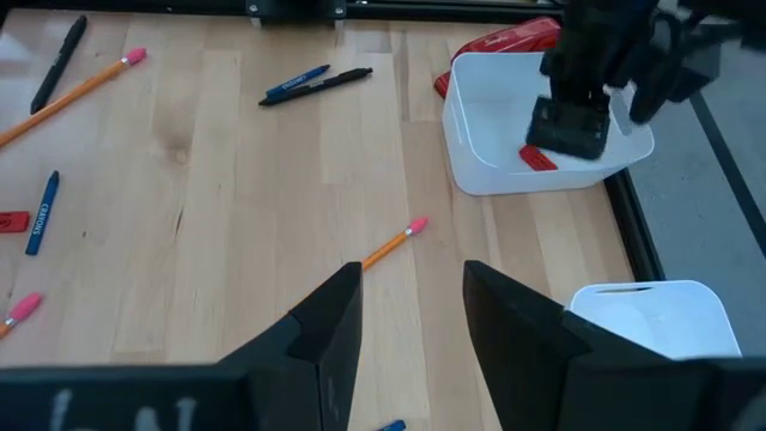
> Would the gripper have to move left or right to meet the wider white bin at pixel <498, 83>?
right
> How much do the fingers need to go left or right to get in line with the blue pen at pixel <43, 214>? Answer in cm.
34.8 centimetres to the left
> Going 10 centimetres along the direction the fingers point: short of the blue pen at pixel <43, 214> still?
yes
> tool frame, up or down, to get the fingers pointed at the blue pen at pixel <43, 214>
down
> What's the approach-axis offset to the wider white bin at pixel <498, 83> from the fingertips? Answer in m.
around 0.388 metres
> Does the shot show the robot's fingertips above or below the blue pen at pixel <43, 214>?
below
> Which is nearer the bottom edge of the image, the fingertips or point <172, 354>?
point <172, 354>
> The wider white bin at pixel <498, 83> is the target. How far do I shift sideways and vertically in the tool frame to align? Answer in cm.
12.4 centimetres to the right, 4.0 centimetres up
